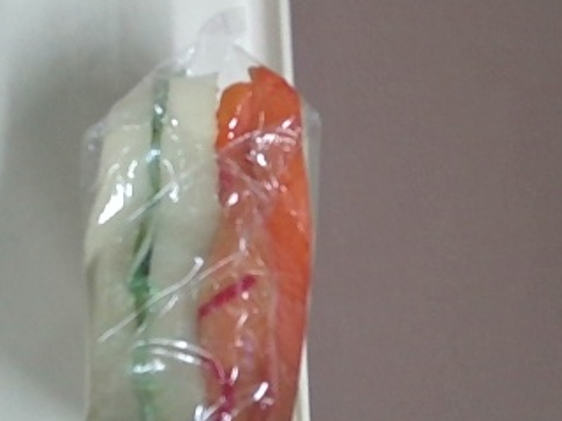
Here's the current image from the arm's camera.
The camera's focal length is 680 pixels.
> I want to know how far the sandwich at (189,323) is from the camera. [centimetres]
Roughly 12.3 cm.
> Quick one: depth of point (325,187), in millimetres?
Roughly 253 mm.
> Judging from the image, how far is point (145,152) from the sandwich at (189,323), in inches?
Roughly 1.5 in.
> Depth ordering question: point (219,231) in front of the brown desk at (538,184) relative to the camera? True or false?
True.
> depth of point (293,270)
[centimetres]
Roughly 13.1 cm.
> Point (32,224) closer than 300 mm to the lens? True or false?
True.
